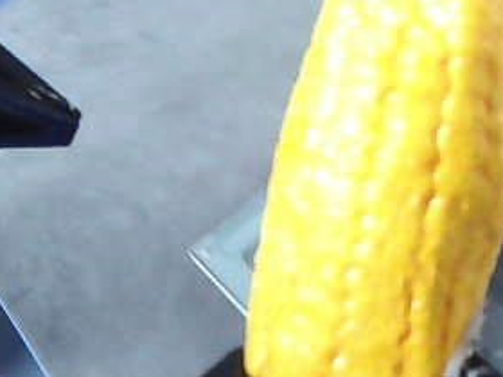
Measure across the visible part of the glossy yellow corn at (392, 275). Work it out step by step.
Physical size: about 3.4 cm
Endpoints: (257, 250), (485, 293)
Size in the image = sqrt((485 - 257)^2 + (293 - 250)^2) = 232 px
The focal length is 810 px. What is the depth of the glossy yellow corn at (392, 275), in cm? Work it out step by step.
Distance = focal length * physical size / size in the image = 810 * 3.4 / 232 = 11.9 cm
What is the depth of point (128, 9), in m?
0.719
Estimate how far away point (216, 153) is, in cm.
57.5
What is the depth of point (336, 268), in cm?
11.1
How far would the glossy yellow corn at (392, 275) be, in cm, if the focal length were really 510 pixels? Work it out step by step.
Distance = focal length * physical size / size in the image = 510 * 3.4 / 232 = 7.5 cm
